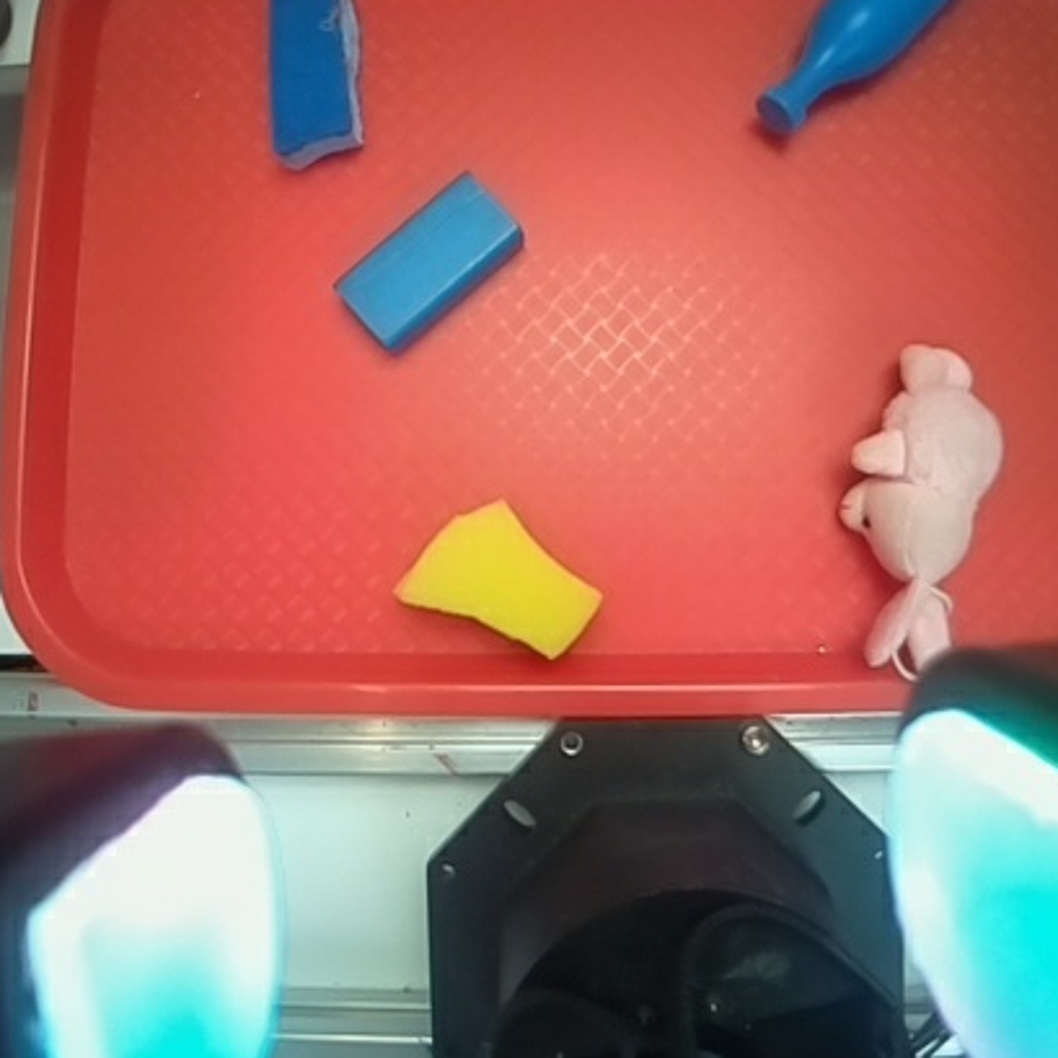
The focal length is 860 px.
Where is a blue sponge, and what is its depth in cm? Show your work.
Location: (311, 65)
Opposite edges: (271, 65), (359, 63)
Apparent size = √((359 − 271)² + (65 − 63)²) = 88 px
Real size ≈ 3.1 cm
Depth = focal length × real size / apparent size = 860 × 3.1 / 88 = 30.3 cm
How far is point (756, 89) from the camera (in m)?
0.306
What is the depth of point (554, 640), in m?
0.264
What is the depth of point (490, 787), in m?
0.283
